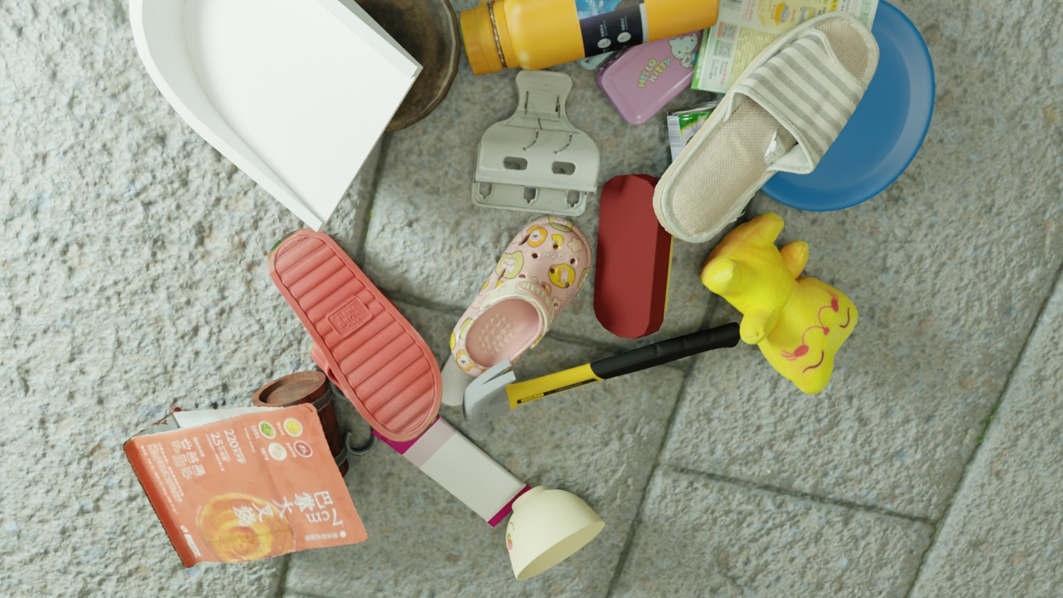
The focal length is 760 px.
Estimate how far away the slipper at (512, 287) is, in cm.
80.1
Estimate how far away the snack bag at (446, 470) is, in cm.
88.3
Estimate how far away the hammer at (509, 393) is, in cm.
84.4
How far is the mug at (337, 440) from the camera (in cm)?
83.5
